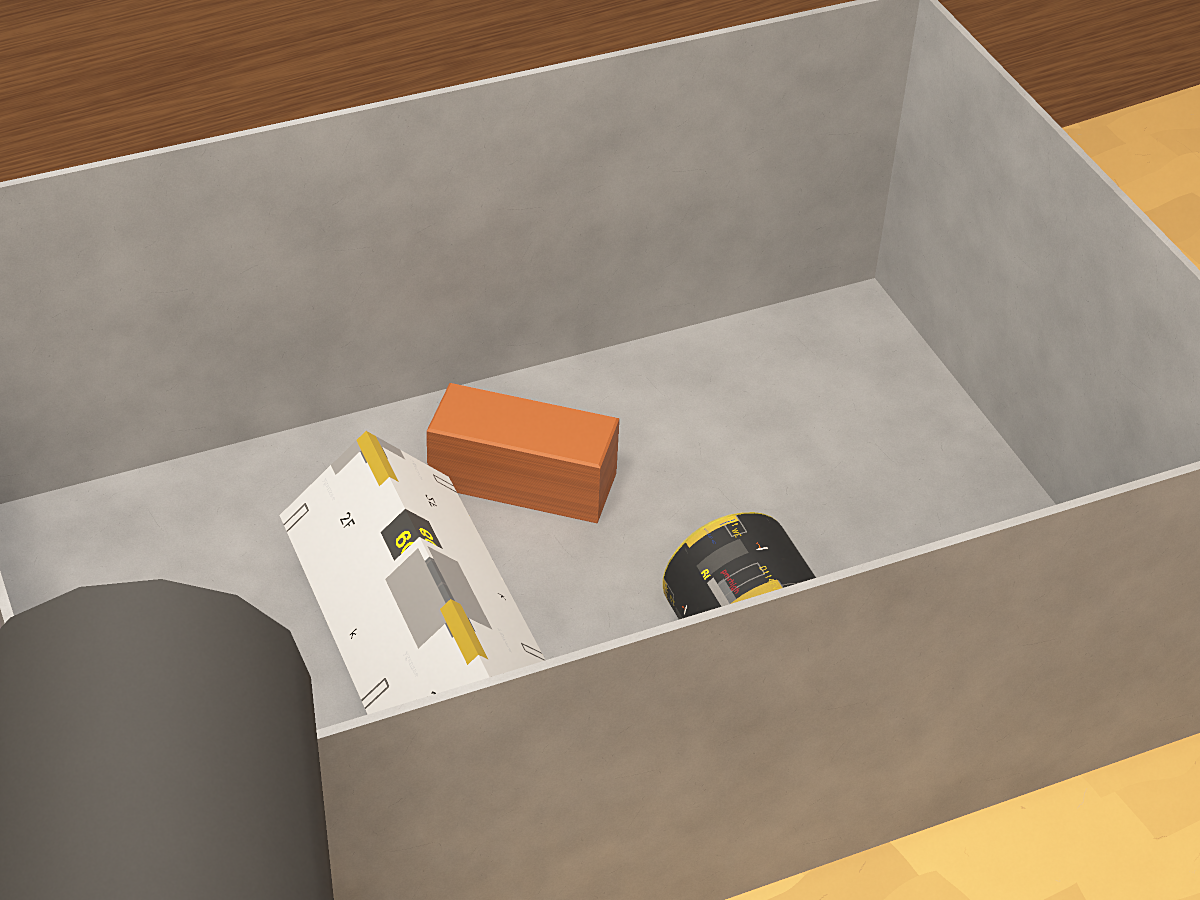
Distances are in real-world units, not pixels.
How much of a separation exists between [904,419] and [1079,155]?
8.92 inches

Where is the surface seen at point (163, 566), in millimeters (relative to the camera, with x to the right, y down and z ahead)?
(-244, 65, 1191)

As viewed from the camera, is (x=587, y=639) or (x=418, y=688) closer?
(x=418, y=688)

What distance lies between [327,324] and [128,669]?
2.047ft

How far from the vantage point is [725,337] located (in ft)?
4.42

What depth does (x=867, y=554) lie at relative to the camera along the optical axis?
1.22 metres

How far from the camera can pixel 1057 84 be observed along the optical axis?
8.651ft

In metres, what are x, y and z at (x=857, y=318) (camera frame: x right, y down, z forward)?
(0.165, -0.084, 1.365)

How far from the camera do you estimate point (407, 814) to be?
2.933ft

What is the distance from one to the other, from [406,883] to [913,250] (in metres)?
0.59

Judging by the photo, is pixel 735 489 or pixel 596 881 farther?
pixel 735 489

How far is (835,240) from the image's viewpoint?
135.6cm

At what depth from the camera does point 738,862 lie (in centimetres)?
103.0

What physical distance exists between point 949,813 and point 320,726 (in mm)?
328

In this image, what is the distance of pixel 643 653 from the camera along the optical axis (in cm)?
88.6

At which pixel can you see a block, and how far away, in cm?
(524, 451), 120.1 cm

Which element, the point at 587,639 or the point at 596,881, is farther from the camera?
the point at 587,639

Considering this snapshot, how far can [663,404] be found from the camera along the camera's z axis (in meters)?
1.30
